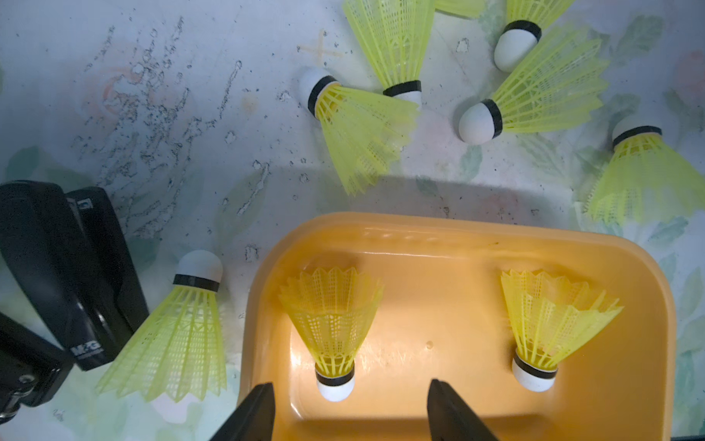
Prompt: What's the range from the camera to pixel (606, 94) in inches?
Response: 9.0 inches.

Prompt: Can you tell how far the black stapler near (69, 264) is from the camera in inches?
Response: 5.4 inches.

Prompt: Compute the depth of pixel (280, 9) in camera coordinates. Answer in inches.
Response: 7.7 inches.

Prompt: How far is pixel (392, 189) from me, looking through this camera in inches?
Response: 7.9 inches.

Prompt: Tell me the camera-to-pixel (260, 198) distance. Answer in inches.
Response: 7.3 inches.

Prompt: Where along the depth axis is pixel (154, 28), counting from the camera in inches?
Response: 7.2 inches.

